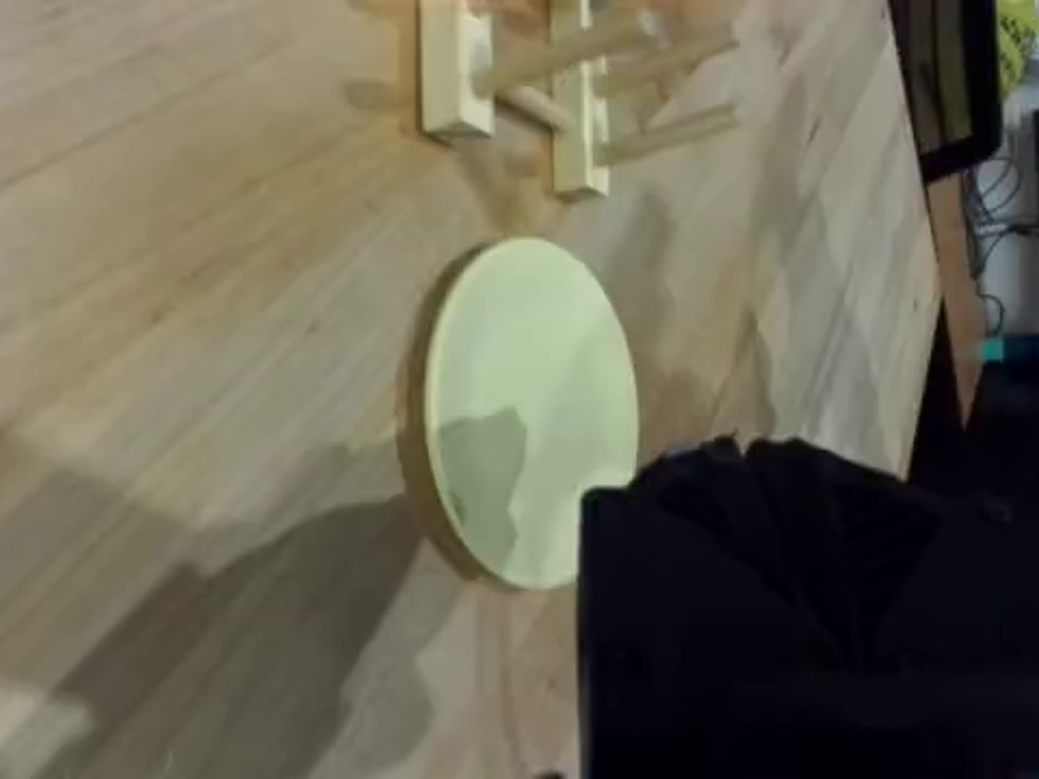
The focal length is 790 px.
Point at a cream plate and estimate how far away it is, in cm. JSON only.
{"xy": [522, 412], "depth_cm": 26.0}
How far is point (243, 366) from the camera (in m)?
0.182
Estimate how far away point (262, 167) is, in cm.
19.0
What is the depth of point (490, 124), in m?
0.234
